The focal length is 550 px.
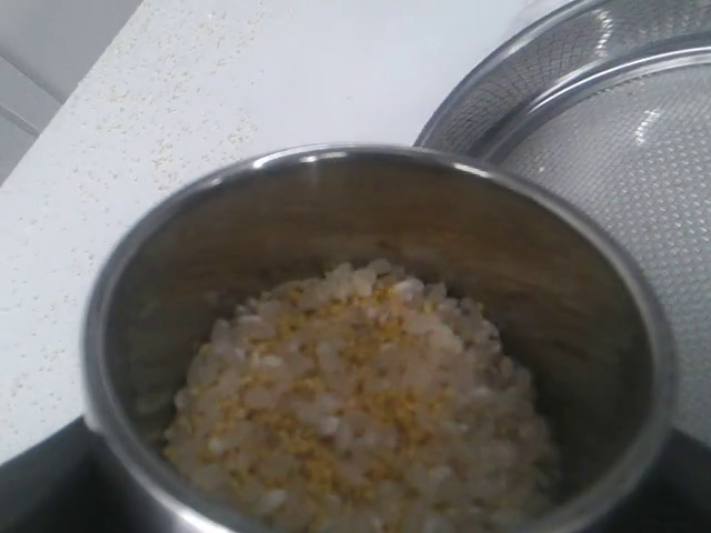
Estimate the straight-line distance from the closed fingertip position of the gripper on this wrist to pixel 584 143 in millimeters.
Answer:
167

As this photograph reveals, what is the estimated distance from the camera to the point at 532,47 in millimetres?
217

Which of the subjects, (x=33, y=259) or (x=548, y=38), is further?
(x=33, y=259)

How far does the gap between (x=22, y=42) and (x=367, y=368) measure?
2.887 feet

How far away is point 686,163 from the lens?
0.214 metres

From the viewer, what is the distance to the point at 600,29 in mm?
222

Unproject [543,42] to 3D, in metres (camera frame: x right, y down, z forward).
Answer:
(0.075, -0.079, 0.218)

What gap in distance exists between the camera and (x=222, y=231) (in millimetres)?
104

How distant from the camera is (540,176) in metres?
0.236

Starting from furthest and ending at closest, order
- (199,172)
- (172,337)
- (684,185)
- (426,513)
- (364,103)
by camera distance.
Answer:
(199,172) → (364,103) → (684,185) → (172,337) → (426,513)

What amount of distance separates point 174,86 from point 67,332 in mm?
184

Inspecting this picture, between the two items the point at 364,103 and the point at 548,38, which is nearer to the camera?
the point at 548,38

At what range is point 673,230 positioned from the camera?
20.6 centimetres

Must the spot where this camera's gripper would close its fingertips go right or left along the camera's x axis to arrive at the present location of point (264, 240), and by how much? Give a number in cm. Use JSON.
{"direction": "left", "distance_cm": 2.0}

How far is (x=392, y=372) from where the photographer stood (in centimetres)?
10.0

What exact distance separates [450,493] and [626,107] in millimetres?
214

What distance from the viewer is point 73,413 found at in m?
0.298

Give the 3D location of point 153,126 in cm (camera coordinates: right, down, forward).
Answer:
(-14.0, -8.1, 38.5)

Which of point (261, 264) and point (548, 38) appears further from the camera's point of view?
point (548, 38)

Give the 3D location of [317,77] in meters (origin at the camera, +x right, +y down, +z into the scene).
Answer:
(-0.023, -0.102, 0.339)

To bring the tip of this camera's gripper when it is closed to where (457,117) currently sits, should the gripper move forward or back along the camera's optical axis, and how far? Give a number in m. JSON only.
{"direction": "forward", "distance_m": 0.102}

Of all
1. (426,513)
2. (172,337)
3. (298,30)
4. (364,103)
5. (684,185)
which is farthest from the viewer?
(298,30)

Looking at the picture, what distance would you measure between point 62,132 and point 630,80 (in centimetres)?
39.4

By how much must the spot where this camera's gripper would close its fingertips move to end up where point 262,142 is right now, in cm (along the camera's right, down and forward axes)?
(-5.7, -9.2, 21.3)

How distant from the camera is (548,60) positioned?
0.226 m

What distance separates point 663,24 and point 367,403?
214 mm
